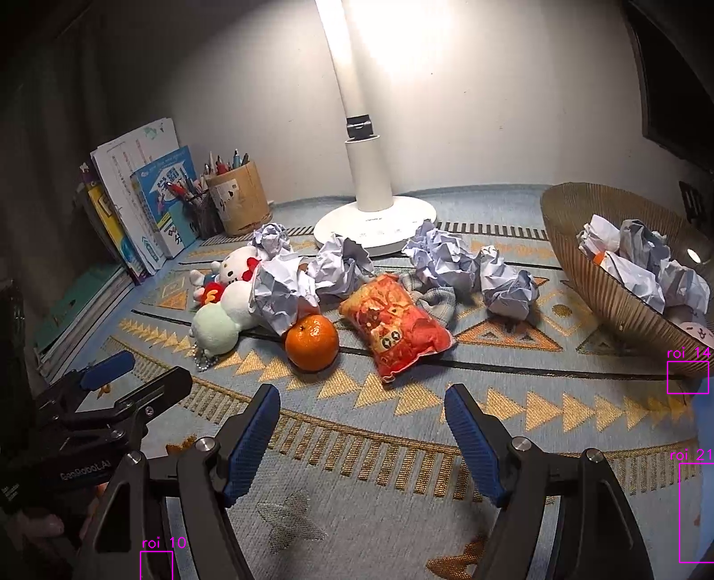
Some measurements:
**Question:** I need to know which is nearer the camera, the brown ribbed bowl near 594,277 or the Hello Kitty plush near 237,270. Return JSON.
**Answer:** {"result": "brown ribbed bowl"}

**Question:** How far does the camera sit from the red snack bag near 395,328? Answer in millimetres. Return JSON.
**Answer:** {"result_mm": 174}

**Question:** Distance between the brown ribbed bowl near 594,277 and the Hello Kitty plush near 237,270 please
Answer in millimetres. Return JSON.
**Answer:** {"result_mm": 309}

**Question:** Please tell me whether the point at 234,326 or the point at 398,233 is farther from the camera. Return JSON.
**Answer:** {"result": "point at 398,233"}

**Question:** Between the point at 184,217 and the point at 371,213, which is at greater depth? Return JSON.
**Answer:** {"result": "point at 184,217"}

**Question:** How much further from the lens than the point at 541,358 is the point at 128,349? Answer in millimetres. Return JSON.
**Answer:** {"result_mm": 110}

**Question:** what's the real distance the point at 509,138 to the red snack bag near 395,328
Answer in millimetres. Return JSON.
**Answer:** {"result_mm": 324}

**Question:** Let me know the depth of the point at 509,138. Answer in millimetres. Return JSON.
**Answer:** {"result_mm": 274}

